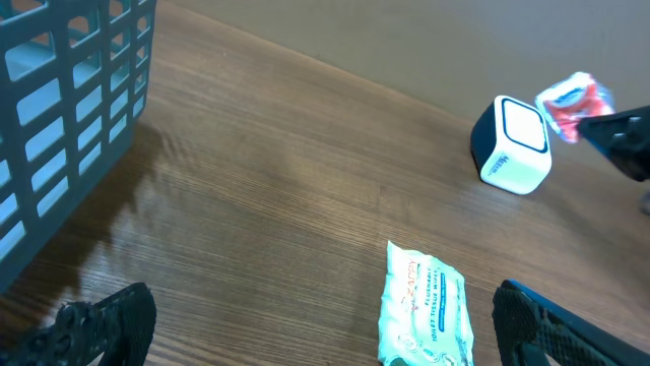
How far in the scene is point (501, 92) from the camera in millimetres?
573

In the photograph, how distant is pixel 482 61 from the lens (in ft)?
1.786

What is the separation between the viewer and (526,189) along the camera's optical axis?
464 millimetres

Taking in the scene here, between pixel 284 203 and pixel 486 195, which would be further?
pixel 486 195

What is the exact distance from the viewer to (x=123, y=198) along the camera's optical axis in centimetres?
26.3

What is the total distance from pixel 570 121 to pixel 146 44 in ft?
1.499

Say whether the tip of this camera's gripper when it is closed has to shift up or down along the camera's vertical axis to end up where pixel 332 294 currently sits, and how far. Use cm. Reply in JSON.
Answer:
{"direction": "down", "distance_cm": 5.5}

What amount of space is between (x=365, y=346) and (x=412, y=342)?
0.038 meters

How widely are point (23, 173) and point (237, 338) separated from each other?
0.150 metres

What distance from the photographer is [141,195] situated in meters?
0.270

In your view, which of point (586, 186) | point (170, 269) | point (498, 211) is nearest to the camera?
point (170, 269)

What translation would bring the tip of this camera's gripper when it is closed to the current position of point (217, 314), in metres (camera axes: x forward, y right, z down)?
(0.129, -0.073, 0.056)

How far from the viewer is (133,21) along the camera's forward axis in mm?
208

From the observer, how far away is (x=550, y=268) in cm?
38.0

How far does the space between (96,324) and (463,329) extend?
0.815 feet

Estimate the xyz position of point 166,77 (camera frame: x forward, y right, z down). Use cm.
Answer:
(39.7, -19.4, -12.8)

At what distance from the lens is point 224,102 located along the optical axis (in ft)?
1.314

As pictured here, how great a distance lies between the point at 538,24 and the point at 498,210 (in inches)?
11.95

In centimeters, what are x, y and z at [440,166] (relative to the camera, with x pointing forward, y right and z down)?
(46.0, 16.0, -2.5)

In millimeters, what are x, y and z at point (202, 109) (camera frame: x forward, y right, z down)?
(377, -142, -85)

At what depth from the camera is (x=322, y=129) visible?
1.402 feet

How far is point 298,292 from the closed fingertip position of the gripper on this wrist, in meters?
0.170

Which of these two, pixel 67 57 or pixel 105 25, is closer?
pixel 67 57

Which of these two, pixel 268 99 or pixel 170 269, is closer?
pixel 170 269

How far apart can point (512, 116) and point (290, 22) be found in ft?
1.236

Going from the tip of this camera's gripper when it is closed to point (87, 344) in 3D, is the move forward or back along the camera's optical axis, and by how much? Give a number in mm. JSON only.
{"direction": "back", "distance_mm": 27}

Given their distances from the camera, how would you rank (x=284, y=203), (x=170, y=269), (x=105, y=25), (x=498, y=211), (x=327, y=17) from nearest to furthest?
(x=105, y=25), (x=170, y=269), (x=284, y=203), (x=498, y=211), (x=327, y=17)
